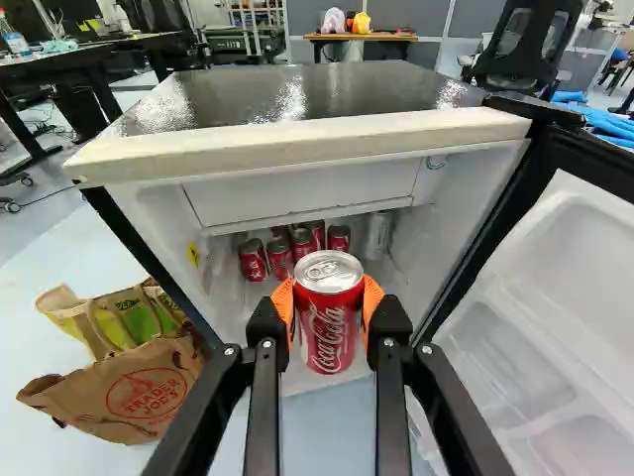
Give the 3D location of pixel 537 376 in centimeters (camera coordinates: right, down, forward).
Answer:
(24.8, 15.1, 27.3)

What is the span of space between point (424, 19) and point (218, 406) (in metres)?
3.36

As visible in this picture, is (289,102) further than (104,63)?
No

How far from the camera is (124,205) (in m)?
0.21

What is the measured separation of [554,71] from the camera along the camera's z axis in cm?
131.6

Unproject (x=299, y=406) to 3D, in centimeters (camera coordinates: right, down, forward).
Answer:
(-8.4, 49.4, 73.7)

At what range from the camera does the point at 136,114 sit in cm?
26.6

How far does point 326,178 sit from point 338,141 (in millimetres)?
68

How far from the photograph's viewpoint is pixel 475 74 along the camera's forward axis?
4.836 feet

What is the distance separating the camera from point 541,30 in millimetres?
1168

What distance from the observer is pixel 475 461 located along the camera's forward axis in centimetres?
7.7

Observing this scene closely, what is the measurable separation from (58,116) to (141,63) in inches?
109.53

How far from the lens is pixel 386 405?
3.81 inches

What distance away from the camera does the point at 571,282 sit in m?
0.24

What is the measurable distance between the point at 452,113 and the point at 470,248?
20.0cm

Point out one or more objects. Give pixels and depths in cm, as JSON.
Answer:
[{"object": "open fridge", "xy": [296, 148], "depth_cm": 20.7}, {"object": "red drink can", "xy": [329, 331], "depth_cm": 18.8}]

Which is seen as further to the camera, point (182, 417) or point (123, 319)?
point (123, 319)

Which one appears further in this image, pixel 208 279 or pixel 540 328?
pixel 208 279
